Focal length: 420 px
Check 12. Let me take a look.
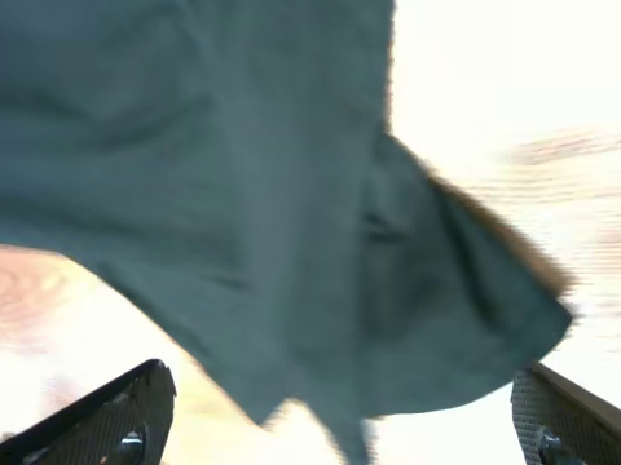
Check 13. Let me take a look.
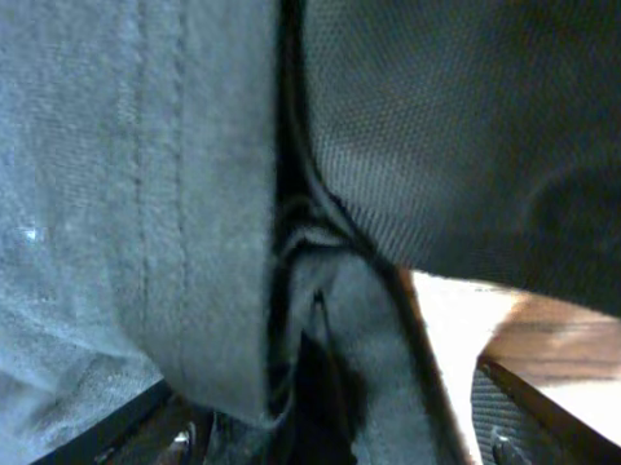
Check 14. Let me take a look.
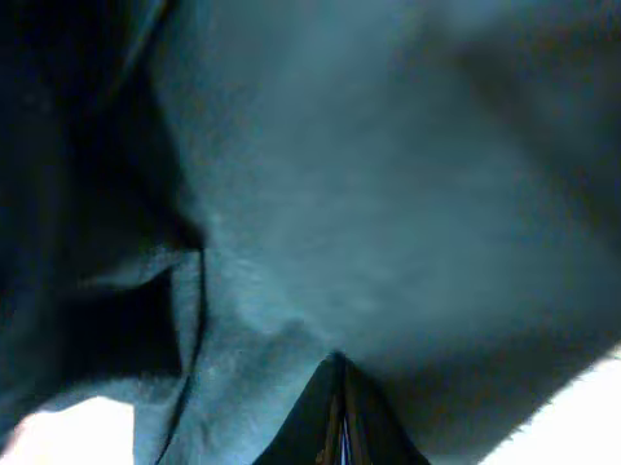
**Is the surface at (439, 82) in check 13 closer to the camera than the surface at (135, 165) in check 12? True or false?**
true

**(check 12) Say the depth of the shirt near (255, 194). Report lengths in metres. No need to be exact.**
0.26 metres

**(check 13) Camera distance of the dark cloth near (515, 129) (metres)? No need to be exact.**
0.06 metres

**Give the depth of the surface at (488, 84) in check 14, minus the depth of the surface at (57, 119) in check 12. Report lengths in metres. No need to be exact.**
-0.21 metres

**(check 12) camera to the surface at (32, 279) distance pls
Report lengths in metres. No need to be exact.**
0.38 metres

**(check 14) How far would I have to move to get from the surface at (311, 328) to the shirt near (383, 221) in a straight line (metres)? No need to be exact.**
0.04 metres

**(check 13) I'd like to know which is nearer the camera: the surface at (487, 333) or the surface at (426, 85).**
the surface at (426, 85)

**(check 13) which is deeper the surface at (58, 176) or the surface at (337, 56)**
the surface at (58, 176)

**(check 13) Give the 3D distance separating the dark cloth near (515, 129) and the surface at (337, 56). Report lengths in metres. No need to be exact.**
0.03 metres

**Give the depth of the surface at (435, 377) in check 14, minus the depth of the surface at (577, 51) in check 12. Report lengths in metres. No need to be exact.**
-0.06 metres

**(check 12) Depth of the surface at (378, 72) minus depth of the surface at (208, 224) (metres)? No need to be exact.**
-0.07 metres

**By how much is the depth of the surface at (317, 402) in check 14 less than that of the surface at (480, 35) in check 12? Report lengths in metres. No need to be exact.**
0.11 metres

